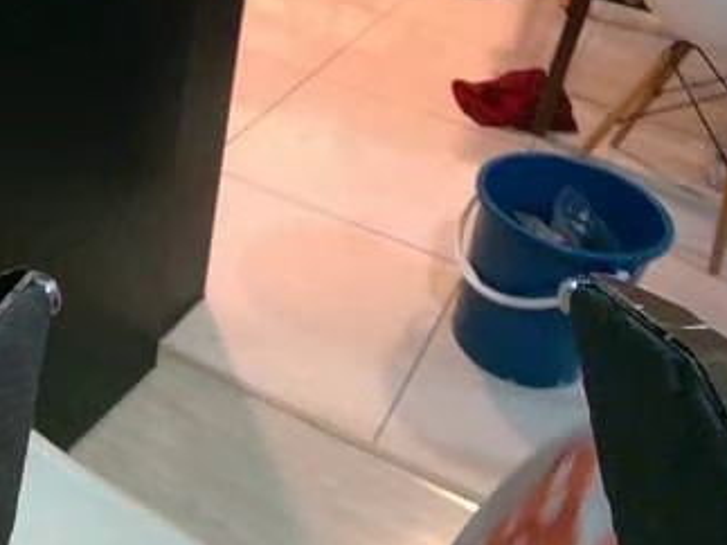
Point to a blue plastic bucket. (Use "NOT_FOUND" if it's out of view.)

(566, 260)

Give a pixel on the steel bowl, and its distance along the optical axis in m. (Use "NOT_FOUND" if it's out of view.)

NOT_FOUND

